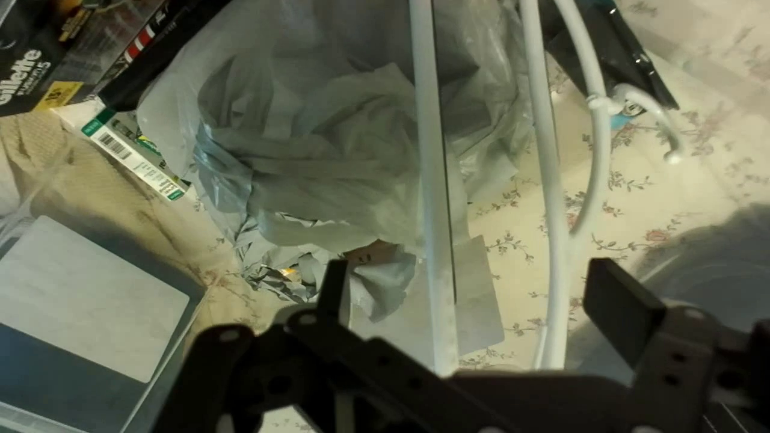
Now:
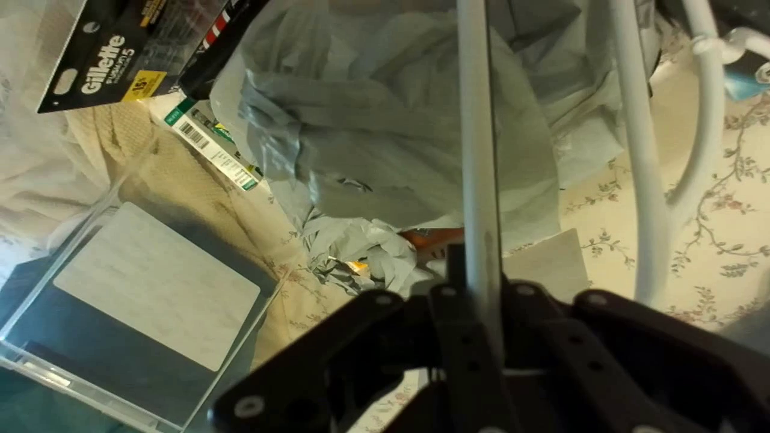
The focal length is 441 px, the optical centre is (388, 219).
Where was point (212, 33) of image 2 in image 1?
[135, 46]
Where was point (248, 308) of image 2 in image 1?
[178, 317]
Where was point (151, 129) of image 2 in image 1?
[63, 137]
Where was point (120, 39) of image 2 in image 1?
[36, 53]
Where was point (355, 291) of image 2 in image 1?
[287, 296]
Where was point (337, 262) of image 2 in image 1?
[268, 269]
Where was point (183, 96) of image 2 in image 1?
[100, 105]
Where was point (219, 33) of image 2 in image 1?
[142, 47]
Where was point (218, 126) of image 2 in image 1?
[141, 138]
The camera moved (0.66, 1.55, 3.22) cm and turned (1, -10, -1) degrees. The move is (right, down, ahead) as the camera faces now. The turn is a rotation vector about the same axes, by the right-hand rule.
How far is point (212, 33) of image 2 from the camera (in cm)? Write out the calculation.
Same point in image 1: (135, 46)
Lens distortion: small
Corrected for the turn = (135, 46) rotated by (-1, 10, 1) degrees = (233, 64)
Shift in y = 64 - 33 = 31 px
Pixels from centre = 64 - 219 = -155 px
Depth = (focal length × move down - pixels from centre × move ahead) / shift = (441 × 1.55 - (-155) × 3.22) / 31 = (683.55 - (-499.1)) / 31 = 1182.65 / 31 = 38.2 cm
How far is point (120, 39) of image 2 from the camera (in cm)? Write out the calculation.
Same point in image 1: (36, 53)
Lens distortion: small
Corrected for the turn = (36, 53) rotated by (-1, 10, 1) degrees = (152, 74)
Shift in y = 74 - 39 = 35 px
Pixels from centre = 74 - 219 = -145 px
Depth = (focal length × move down - pixels from centre × move ahead) / shift = (441 × 1.55 - (-145) × 3.22) / 35 = (683.55 - (-466.9)) / 35 = 1150.45 / 35 = 32.9 cm
